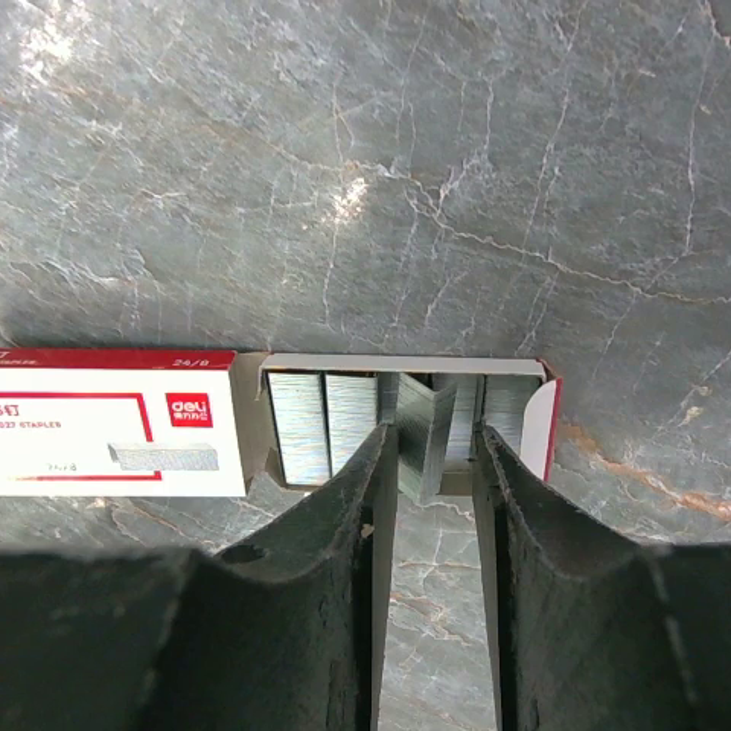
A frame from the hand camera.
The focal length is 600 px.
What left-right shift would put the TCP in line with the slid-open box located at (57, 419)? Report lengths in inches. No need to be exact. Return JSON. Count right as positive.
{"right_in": -4}

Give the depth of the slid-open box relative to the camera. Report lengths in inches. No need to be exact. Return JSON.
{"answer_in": 6}

